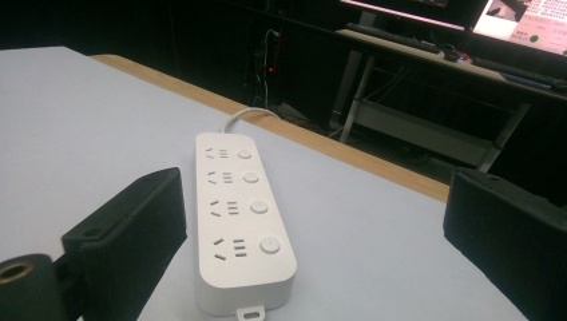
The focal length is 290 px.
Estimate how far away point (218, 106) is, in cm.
52.2
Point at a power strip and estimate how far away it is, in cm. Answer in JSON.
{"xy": [238, 217], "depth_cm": 23.0}
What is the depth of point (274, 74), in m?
2.015
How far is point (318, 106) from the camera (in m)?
1.906
